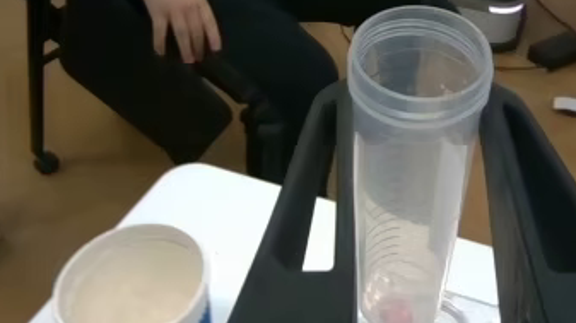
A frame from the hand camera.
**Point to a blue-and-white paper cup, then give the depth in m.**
(137, 313), 0.31m

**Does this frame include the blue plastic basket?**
No.

